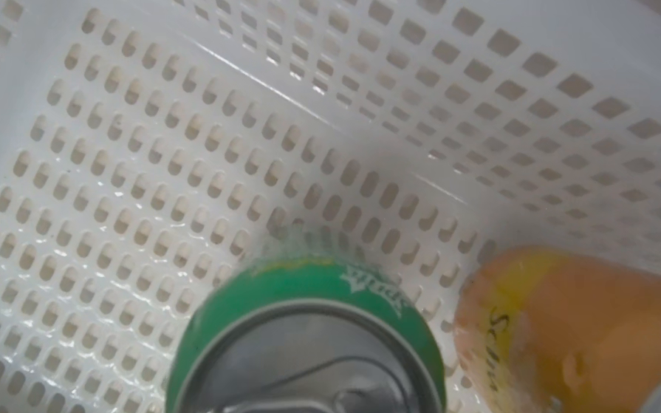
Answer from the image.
### In terms of depth, which comes first from the camera: the surface at column 309, row 89 or the surface at column 523, row 80?
When the surface at column 309, row 89 and the surface at column 523, row 80 are compared by distance to the camera, the closer is the surface at column 523, row 80.

### Looking at this photo, what's the depth of the surface at column 105, row 289?
The surface at column 105, row 289 is at a depth of 0.21 m.

### Which of these two is further from the camera: the surface at column 7, row 216, the surface at column 595, row 391?
Of the surface at column 7, row 216 and the surface at column 595, row 391, the more remote from the camera is the surface at column 7, row 216.

### Is the separation between the surface at column 34, row 391 and the camera under 0.1 m?
nope

### Say the depth of the surface at column 583, row 99.
The range from the camera to the surface at column 583, row 99 is 0.14 m.

### In three-dimensional space, how far apart are the surface at column 523, row 80 and the surface at column 105, row 289?
The 3D distance between the surface at column 523, row 80 and the surface at column 105, row 289 comes to 0.18 m.

### Any idea how far the surface at column 583, row 99 is from the surface at column 595, row 391?
The real-world distance between the surface at column 583, row 99 and the surface at column 595, row 391 is approximately 0.07 m.

### Kindly provide the distance between the surface at column 34, row 391 and the surface at column 7, row 216.
Measured in 3D, the distance from the surface at column 34, row 391 to the surface at column 7, row 216 is 0.07 m.

